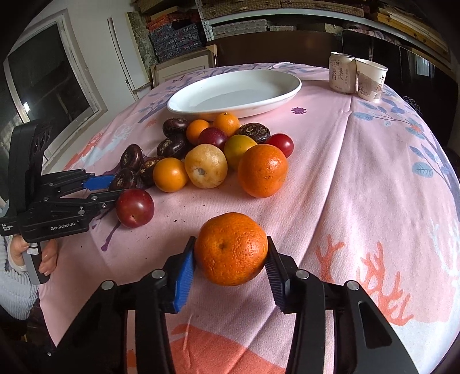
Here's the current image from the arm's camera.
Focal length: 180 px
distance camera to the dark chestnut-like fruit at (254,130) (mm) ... 195
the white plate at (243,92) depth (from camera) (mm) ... 324
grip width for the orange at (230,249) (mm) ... 43
